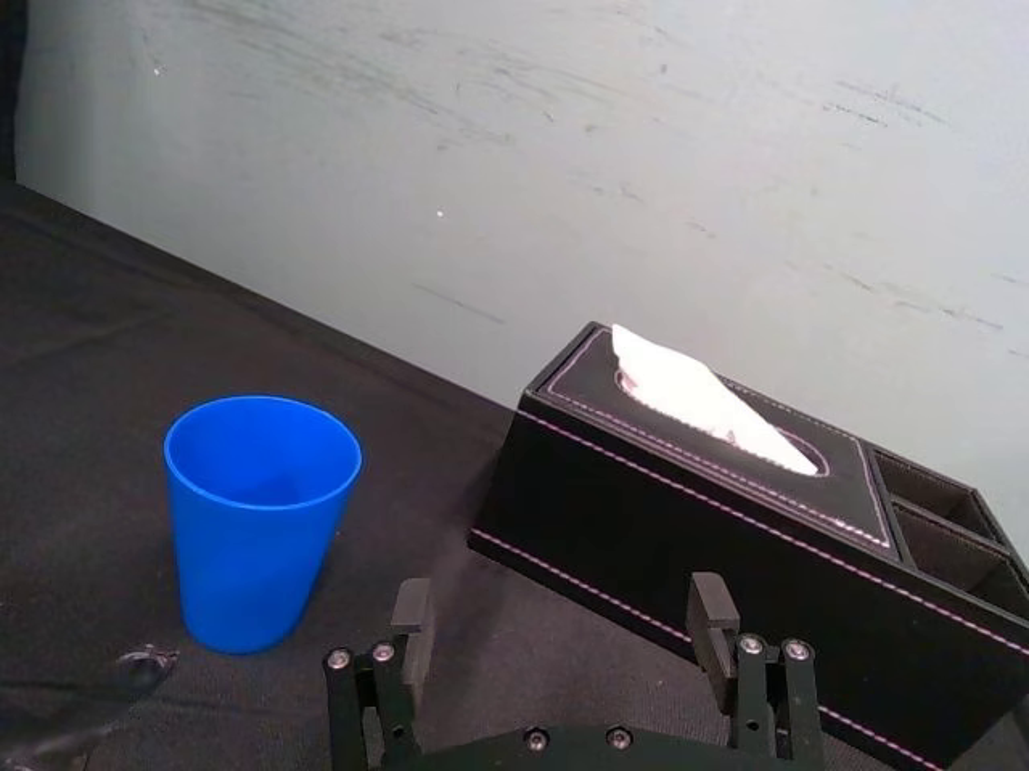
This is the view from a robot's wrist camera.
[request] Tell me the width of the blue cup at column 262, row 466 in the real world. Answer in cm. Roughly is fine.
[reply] 5 centimetres
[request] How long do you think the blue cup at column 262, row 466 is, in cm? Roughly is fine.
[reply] 9 centimetres
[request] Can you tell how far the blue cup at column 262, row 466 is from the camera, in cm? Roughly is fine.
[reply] 25 centimetres
